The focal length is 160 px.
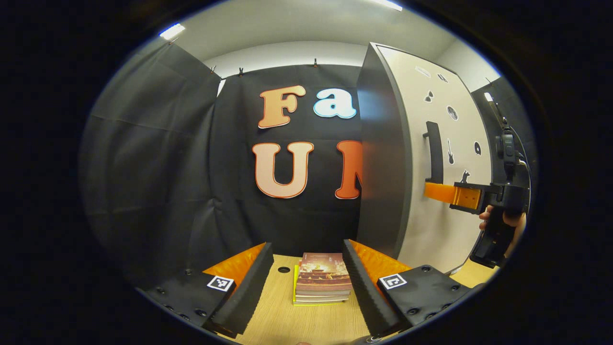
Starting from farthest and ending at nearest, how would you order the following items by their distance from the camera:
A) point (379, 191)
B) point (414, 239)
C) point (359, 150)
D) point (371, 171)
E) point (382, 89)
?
point (359, 150), point (371, 171), point (379, 191), point (382, 89), point (414, 239)

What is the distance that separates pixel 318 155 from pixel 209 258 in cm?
92.6

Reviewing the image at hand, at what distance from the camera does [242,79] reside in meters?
0.835

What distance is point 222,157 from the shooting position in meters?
0.812

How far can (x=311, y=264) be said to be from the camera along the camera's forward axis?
0.510 meters

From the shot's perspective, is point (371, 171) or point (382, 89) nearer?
point (382, 89)

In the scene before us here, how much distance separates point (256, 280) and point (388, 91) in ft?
1.504

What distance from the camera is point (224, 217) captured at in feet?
2.573

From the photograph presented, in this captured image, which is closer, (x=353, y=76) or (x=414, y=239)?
(x=414, y=239)

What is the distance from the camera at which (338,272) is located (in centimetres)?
44.4

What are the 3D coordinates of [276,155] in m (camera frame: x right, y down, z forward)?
(-0.177, -0.117, 0.800)

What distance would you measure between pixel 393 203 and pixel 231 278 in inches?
13.94

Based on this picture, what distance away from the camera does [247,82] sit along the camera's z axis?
0.837 m

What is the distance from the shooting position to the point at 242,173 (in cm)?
83.4

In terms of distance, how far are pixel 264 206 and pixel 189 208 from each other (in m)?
0.434

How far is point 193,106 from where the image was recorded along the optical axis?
641 millimetres

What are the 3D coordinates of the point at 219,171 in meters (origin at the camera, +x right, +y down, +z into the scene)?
(-0.527, -0.024, 0.800)

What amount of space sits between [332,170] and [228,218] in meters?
0.671

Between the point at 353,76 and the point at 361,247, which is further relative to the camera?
the point at 353,76

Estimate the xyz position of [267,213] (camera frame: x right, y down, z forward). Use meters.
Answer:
(-0.228, 0.239, 0.804)

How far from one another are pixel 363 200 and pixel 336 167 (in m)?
0.228

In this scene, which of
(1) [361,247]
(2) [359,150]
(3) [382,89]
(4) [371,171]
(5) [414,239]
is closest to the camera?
(1) [361,247]

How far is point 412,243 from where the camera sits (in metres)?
0.256
